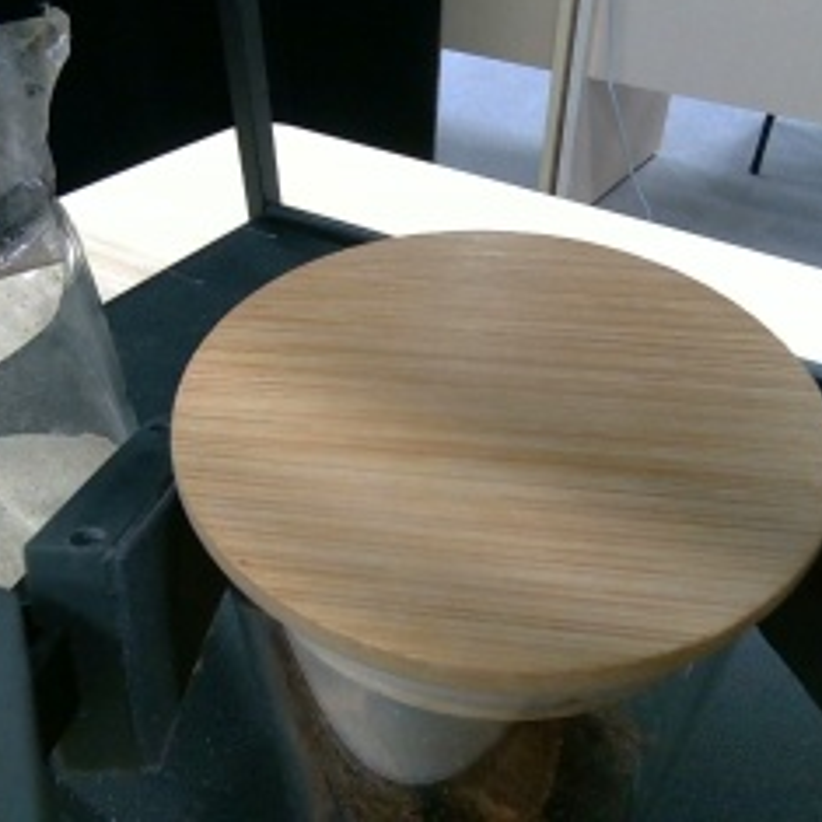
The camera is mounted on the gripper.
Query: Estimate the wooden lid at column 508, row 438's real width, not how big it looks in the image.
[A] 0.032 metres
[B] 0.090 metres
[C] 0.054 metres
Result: C
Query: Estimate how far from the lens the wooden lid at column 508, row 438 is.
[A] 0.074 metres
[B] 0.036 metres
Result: A
